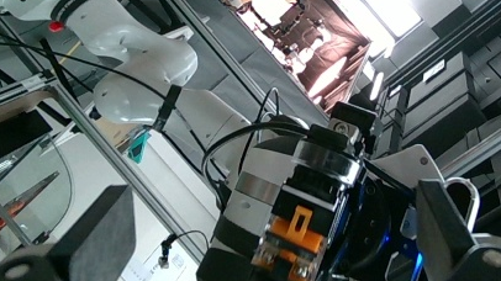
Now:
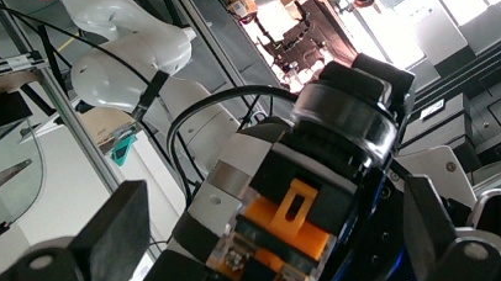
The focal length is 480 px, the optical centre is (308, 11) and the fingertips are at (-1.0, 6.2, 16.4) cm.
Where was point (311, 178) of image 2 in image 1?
[307, 204]
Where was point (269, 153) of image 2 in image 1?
[281, 191]
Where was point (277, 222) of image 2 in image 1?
[290, 233]
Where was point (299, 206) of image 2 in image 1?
[302, 222]
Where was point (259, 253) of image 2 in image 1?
[282, 252]
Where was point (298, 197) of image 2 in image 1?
[301, 216]
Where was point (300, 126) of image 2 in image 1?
[297, 169]
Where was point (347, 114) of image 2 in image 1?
[325, 160]
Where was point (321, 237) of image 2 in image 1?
[317, 238]
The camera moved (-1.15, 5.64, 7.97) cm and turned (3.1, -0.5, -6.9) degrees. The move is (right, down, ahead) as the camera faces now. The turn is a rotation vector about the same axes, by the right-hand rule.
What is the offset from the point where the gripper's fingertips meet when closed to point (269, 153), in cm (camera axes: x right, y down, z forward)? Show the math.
Same point in image 1: (281, 191)
Lens distortion: small
With the camera's turn undone = (281, 191) rotated by (-3.1, 0.5, 6.9) degrees = (261, 217)
Shift in y = 217 - 153 = 64 px
Pixels from centre = 217 - 11 = 206 px
Depth = (focal length · move down - pixels from centre · move ahead) / shift = (480 · 5.64 - 206 · 7.97) / 64 = (2707.2 - 1641.82) / 64 = 1065.38 / 64 = 16.6 cm
Right of the camera = (x - centre x) · depth / focal length = (269 - 308) · 16.6 / 480 = -1.3 cm
Down from the camera = (y - centre y) · depth / focal length = (153 - 11) · 16.6 / 480 = 4.9 cm
From the fingertips = (right, down, depth) - fingertips = (-1.3, 4.9, 16.6) - (-1.0, 6.2, 16.4) = (-0.3, -1.3, 0.2) cm
Between the fingers? maybe
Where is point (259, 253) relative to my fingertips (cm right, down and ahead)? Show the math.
Same point in image 1: (282, 252)
Lens distortion: small, but the point shifts too little to triangulate reliably
Estimated depth ≈ 14.6 cm
Right of the camera = (x - centre x) · depth / focal length = (259 - 308) · 14.6 / 480 = -1.5 cm
Down from the camera = (y - centre y) · depth / focal length = (253 - 11) · 14.6 / 480 = 7.4 cm
From the fingertips = (right, down, depth) - fingertips = (-1.5, 7.4, 14.6) - (-1.0, 6.2, 16.4) = (-0.5, 1.2, -1.8) cm
Between the fingers? maybe
